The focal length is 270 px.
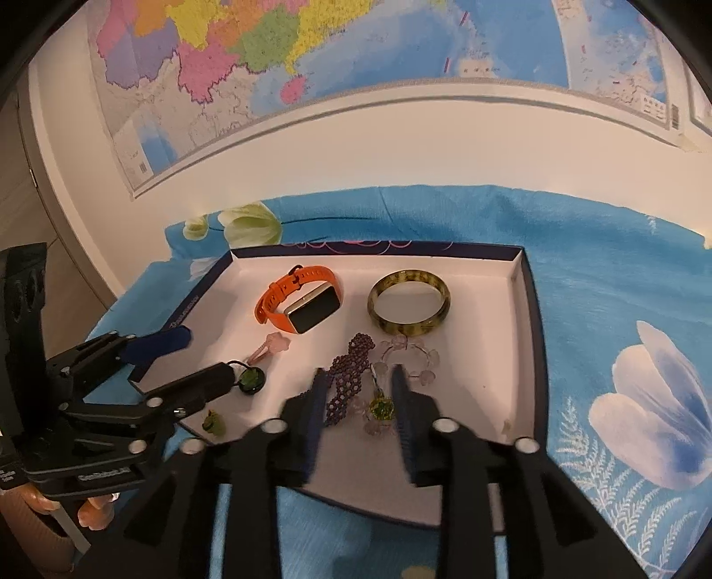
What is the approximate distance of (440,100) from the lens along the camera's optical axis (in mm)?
190

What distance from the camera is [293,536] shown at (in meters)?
0.105

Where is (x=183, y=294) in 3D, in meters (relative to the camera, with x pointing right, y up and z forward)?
(-0.228, 0.018, 0.306)

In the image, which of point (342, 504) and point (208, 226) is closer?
point (342, 504)

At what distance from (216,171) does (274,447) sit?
0.402 m

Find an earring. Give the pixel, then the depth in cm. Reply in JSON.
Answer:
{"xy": [381, 408], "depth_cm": 14.6}

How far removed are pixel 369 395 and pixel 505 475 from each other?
101 mm

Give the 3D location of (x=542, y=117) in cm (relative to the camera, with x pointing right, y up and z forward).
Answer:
(16.9, 17.4, 15.9)

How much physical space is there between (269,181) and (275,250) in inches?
4.98

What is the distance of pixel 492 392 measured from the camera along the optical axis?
0.140 metres

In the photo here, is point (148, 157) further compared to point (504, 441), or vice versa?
point (148, 157)

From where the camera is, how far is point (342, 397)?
0.153 meters

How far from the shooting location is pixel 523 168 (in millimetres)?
205

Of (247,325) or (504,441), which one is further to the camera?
(247,325)

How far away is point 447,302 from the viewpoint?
183 millimetres

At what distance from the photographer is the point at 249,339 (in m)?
0.216

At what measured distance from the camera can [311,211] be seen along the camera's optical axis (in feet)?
1.012

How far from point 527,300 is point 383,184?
19.6 cm
